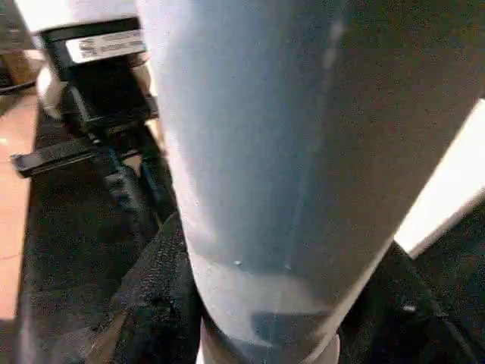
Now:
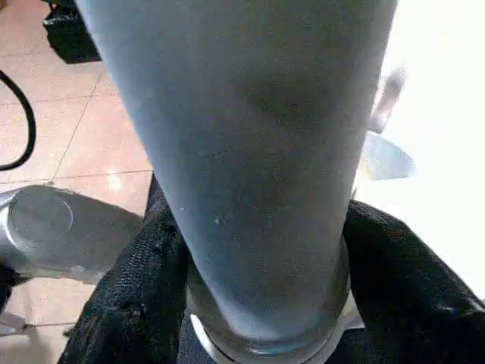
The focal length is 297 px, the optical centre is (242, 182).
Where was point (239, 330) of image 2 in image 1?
out of view
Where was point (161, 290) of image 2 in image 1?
on the gripper
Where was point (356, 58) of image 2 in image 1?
moved
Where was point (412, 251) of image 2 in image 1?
on the gripper
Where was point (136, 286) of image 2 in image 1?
on the gripper
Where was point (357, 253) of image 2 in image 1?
on the gripper
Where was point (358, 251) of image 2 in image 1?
on the gripper
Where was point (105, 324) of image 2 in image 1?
on the gripper
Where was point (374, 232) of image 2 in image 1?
on the gripper
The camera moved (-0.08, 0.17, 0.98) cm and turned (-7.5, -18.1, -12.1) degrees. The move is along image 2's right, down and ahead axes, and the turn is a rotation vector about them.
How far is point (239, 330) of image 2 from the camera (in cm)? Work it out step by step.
In image 1: out of view, so can't triangulate
Depth ≈ 9.4 cm
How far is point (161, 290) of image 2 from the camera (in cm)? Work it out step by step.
In image 1: it moves with the camera, so can't triangulate
Depth ≈ 6.7 cm
